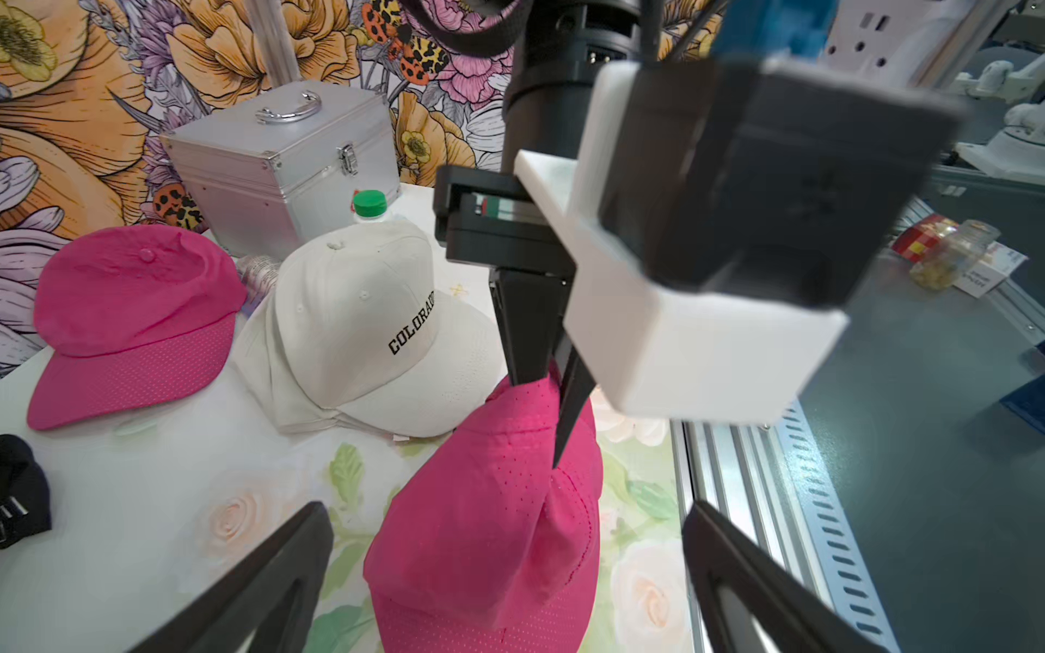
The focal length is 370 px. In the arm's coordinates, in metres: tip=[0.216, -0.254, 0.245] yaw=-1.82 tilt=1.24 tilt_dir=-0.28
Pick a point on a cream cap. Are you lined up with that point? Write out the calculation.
Cream cap: pixel (362, 328)
Going straight down, the gripper lands at: (485, 633)
Offset right in the image ≈ -0.126 m
Offset up in the image ≈ 0.198 m
Image right, in the arm's axes = (cos(yaw), sin(yaw)) = (cos(-1.82), sin(-1.82)) = (-0.247, -0.969)
Image up, in the arm's axes = (-sin(yaw), cos(yaw)) = (0.969, -0.247)
Move = offset right * image right + offset up * image up = -0.126 * (-0.247, -0.969) + 0.198 * (0.969, -0.247) = (0.223, 0.073) m
Target = tip + move = (0.216, -0.254) + (0.223, 0.073) = (0.439, -0.181) m
Length of the move = sqrt(0.223^2 + 0.073^2) = 0.235 m
Lined up (within 0.02 m)? 0.235 >= 0.02, so no
